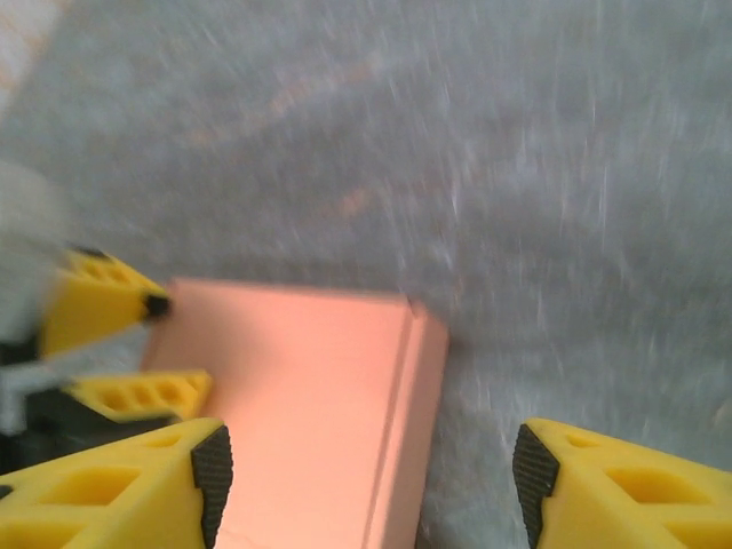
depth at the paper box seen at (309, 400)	0.187 m.
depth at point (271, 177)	0.298 m.
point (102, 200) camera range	0.379 m.
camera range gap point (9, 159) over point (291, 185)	0.202 m.
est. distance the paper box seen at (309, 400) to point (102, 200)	0.303 m.
